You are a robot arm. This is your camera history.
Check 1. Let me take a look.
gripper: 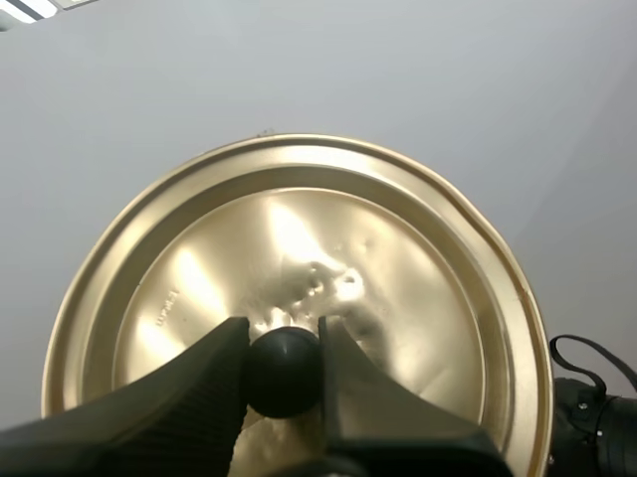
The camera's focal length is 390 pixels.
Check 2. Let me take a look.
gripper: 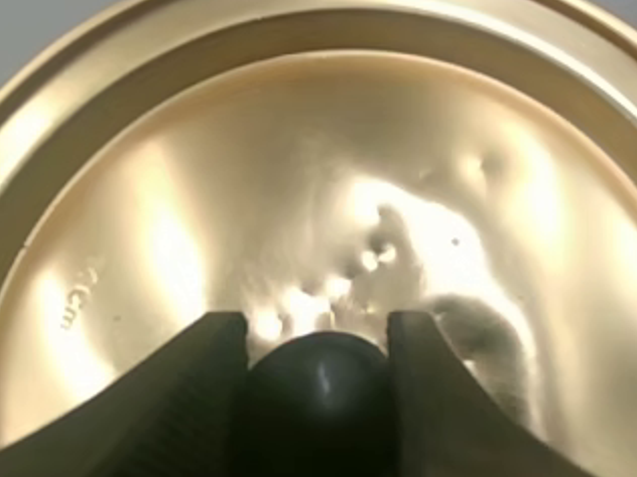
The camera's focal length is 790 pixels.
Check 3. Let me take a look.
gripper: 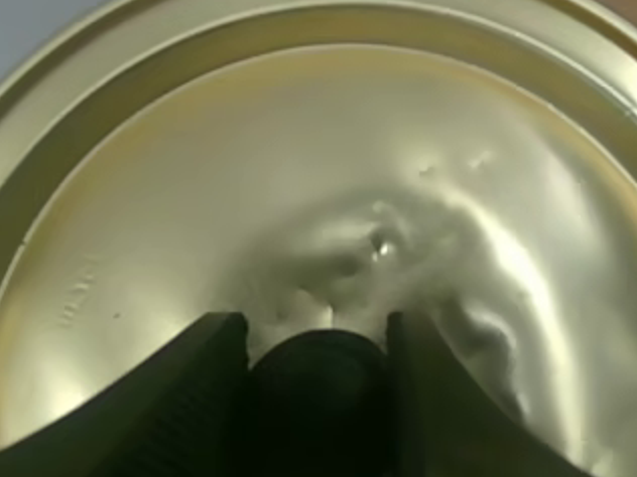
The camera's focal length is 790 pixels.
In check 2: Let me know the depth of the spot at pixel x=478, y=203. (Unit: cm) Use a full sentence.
Along the camera's viewing axis, the spot at pixel x=478, y=203 is 14.3 cm out.
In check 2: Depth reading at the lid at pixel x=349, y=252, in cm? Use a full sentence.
The distance from the camera to the lid at pixel x=349, y=252 is 14.6 cm.
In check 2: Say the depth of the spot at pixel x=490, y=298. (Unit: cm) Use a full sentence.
The range from the camera to the spot at pixel x=490, y=298 is 14.1 cm.
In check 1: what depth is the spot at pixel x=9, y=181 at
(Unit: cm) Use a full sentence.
Looking through the camera, the spot at pixel x=9, y=181 is about 37.9 cm away.
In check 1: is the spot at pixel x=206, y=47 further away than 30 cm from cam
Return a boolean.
True
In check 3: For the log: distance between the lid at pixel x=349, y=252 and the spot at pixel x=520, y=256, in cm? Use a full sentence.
From the lid at pixel x=349, y=252 to the spot at pixel x=520, y=256 it is 3.2 cm.
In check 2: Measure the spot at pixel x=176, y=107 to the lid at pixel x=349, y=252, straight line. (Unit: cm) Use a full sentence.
The direct distance between the spot at pixel x=176, y=107 and the lid at pixel x=349, y=252 works out to 4.4 cm.
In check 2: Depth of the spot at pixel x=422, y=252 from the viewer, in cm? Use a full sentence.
The distance from the camera to the spot at pixel x=422, y=252 is 14.4 cm.
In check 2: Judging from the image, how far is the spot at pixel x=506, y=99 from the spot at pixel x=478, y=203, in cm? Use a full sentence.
The segment joining the spot at pixel x=506, y=99 and the spot at pixel x=478, y=203 has a length of 2.1 cm.
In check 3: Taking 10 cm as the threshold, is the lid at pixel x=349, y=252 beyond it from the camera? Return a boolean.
True
